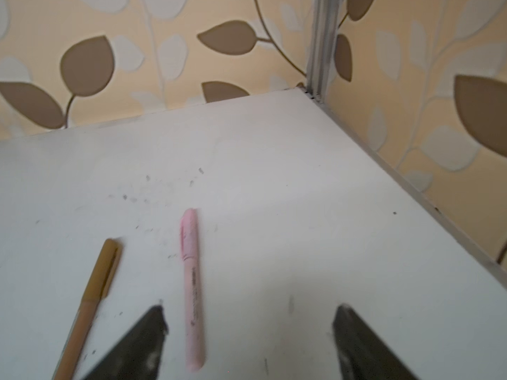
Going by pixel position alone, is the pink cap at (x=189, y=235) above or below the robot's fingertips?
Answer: above
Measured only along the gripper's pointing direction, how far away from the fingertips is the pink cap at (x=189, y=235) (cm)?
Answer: 13.5
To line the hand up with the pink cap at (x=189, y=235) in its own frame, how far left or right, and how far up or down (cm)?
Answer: left: 5.9, down: 6.6
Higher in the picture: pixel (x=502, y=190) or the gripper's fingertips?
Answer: pixel (x=502, y=190)
